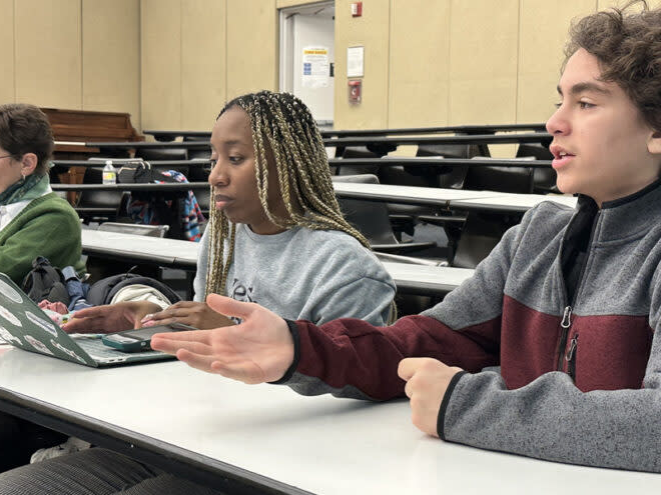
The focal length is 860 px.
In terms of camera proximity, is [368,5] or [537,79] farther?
[368,5]

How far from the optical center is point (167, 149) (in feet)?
23.7

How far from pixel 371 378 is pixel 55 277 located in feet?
4.39

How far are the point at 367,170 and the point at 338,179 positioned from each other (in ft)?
5.07

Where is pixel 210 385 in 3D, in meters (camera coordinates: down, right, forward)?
(0.19, -0.17, 1.22)

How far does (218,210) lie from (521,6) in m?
6.68

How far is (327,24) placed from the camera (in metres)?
10.3

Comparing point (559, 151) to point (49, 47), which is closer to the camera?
point (559, 151)

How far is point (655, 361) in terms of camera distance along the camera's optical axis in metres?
0.90

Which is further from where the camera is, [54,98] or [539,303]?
[54,98]

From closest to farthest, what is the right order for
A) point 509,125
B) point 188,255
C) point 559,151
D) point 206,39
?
1. point 559,151
2. point 188,255
3. point 509,125
4. point 206,39

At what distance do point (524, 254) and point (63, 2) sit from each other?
1135cm

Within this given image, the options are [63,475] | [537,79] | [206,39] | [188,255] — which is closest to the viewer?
[63,475]

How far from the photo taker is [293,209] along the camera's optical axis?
169 cm

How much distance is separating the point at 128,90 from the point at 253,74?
2487mm

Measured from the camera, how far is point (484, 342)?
1.25 meters

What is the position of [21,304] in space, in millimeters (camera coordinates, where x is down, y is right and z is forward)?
(80, -433, 1218)

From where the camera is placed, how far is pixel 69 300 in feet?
6.83

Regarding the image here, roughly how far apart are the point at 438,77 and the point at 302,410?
7.71 m

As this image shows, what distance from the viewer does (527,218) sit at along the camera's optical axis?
3.98 ft

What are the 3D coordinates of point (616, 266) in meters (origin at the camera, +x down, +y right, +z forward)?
(0.02, 0.35, 1.04)

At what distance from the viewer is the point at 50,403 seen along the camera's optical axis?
109 cm

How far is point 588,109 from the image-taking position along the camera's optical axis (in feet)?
3.40
